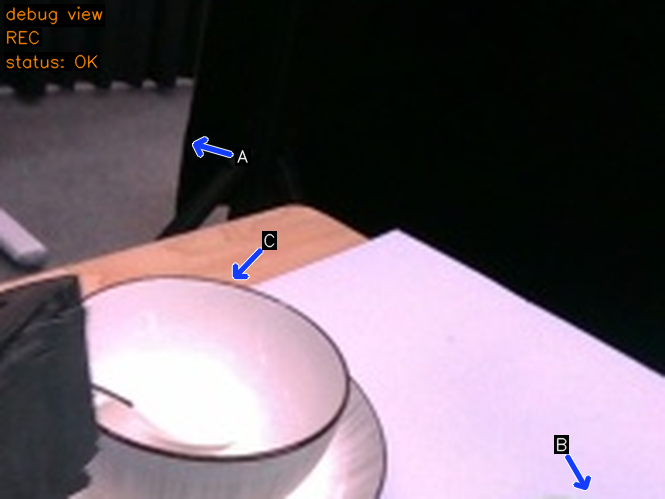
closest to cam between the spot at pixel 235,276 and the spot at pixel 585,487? spot at pixel 585,487
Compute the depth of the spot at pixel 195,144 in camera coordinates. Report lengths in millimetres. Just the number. 1557
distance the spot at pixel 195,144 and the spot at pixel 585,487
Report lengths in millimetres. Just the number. 1293
